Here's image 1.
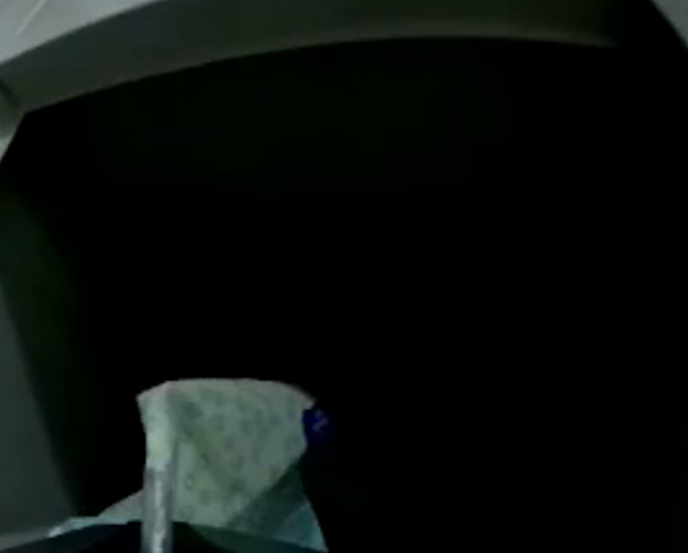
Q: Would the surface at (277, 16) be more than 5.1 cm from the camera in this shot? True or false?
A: True
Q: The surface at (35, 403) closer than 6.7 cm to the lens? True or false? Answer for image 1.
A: False
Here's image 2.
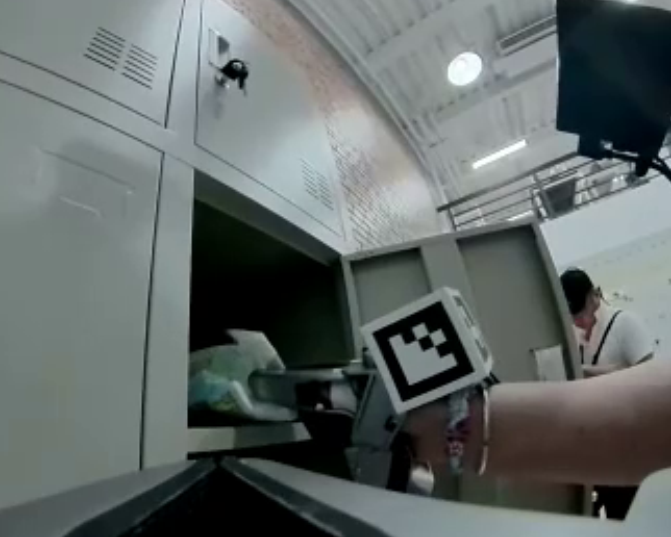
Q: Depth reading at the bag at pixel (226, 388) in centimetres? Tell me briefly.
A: Looks like 25.6 cm.
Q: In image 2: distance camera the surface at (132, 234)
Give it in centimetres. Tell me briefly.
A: Maybe 16.8 cm.
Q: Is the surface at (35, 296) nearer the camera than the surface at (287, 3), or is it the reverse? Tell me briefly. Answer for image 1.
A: The surface at (287, 3) sits closer.
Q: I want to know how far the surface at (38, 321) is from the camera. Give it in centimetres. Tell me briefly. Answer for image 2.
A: It's about 10.1 cm away.
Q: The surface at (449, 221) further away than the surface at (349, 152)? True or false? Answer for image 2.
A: True
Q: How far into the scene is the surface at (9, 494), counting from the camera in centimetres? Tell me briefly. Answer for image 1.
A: Around 12.8 cm.
